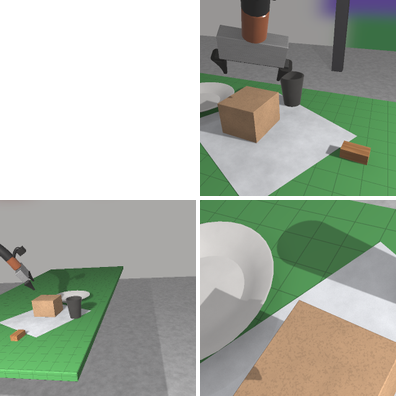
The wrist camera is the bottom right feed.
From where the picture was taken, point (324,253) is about 0.399 meters away.
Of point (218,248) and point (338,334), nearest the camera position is point (338,334).
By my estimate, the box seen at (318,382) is 0.228 meters from the camera.
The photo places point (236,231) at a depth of 0.434 meters.
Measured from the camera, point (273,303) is 0.379 meters away.
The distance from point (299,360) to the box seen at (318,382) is 0.024 meters.
